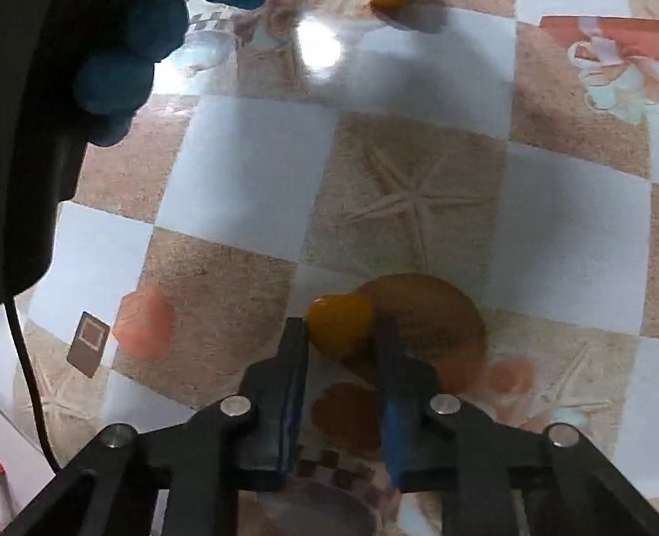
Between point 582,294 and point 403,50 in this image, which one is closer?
point 582,294

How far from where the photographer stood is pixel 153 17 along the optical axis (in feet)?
0.233

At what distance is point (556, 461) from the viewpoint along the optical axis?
6.3 cm

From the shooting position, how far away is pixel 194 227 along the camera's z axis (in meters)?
0.152

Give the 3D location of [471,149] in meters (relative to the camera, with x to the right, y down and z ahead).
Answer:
(0.053, -0.043, 0.136)

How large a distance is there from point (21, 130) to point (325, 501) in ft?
0.456

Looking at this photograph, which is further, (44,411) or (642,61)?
(44,411)

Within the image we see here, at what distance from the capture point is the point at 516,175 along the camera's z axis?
5.16 inches

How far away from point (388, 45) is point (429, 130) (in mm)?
45

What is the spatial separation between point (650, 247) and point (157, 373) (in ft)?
0.657

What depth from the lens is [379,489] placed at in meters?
0.120

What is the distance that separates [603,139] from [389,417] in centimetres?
13.5

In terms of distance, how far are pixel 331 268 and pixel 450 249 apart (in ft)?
0.139

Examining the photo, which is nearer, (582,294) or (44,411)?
(582,294)

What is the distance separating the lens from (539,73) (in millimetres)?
133

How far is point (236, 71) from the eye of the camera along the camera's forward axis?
160mm

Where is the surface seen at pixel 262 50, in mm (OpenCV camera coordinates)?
(-31, -98, 159)

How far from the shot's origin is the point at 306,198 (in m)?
0.145

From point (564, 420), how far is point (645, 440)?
0.042 m

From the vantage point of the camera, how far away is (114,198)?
163mm

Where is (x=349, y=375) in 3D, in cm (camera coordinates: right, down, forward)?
(0.7, 3.6, 13.1)
